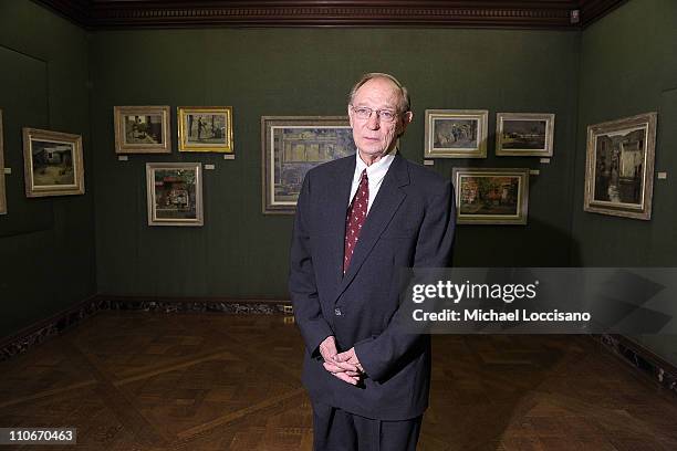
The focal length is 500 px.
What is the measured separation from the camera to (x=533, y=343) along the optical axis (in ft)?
19.5

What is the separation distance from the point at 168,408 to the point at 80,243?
3.50 metres

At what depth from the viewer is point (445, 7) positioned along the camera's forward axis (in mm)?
6574

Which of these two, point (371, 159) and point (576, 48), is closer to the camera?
point (371, 159)

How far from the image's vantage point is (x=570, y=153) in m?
6.76

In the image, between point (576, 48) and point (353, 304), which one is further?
point (576, 48)

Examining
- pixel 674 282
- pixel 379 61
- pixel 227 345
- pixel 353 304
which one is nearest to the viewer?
pixel 353 304

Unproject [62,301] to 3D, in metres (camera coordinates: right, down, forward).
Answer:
(-3.49, 0.96, 6.31)

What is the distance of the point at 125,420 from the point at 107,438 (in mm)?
269

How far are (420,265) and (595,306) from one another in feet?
15.8

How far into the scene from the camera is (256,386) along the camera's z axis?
4609 millimetres

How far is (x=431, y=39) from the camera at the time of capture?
671 centimetres

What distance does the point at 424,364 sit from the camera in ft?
7.33

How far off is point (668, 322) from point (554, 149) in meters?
2.75

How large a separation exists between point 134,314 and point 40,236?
171 centimetres

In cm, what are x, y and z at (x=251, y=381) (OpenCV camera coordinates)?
(-82, 148, 471)

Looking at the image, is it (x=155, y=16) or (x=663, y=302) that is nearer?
(x=663, y=302)

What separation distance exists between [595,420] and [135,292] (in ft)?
19.4

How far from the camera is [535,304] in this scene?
7.28 metres

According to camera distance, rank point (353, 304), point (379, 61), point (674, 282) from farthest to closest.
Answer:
point (379, 61)
point (674, 282)
point (353, 304)

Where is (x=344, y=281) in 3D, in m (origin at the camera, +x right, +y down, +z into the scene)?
(0.03, 0.24, 2.17)

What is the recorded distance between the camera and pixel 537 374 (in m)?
4.98

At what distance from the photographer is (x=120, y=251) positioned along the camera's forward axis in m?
7.10
